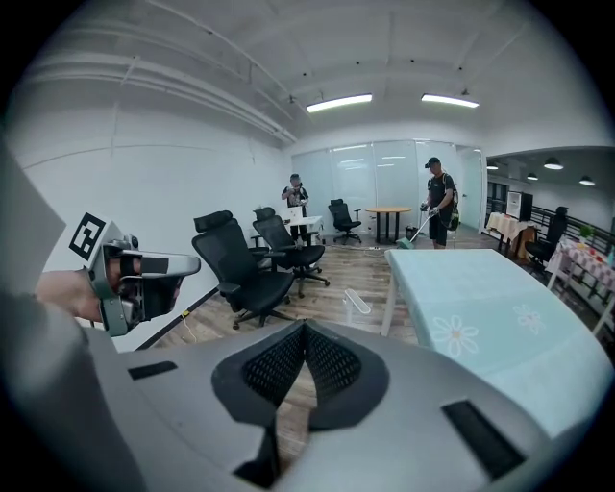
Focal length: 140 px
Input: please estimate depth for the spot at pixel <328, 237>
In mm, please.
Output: 3689 mm
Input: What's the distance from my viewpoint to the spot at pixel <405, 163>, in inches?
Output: 108.7 in
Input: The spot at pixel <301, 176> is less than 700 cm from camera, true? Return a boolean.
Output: true
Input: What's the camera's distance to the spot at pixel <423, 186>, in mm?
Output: 2773 mm
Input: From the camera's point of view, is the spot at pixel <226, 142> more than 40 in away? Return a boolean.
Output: true
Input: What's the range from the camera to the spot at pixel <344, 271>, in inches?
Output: 81.9 in
